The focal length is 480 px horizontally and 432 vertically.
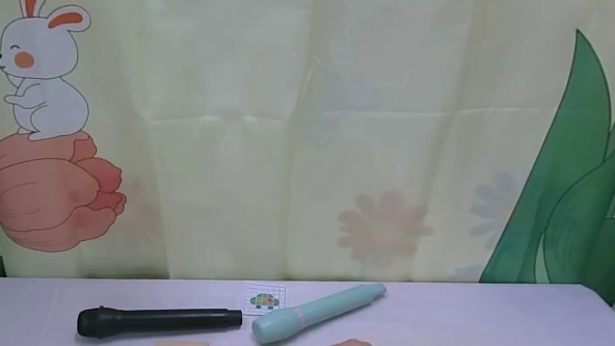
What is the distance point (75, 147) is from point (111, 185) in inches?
3.57

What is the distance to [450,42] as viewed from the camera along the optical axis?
67.9cm

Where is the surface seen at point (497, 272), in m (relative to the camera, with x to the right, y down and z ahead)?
(0.311, 0.184, 0.873)

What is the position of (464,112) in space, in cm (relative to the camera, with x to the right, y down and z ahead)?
(21.6, -9.3, 73.5)

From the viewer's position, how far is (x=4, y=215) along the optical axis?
0.690 m

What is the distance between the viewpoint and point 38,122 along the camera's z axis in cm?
63.8

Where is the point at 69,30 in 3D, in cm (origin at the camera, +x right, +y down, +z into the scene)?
(-31.2, -20.8, 59.9)

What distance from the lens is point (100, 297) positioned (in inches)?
28.24

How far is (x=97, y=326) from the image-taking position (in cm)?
64.4

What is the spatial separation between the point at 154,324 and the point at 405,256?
1.384 feet

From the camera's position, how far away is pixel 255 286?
2.600 ft

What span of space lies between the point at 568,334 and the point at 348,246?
0.330 meters

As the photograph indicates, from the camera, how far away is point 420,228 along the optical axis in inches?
32.22

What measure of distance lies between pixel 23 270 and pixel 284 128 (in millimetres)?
533

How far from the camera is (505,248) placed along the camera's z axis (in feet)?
2.784

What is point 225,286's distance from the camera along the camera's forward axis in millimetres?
784
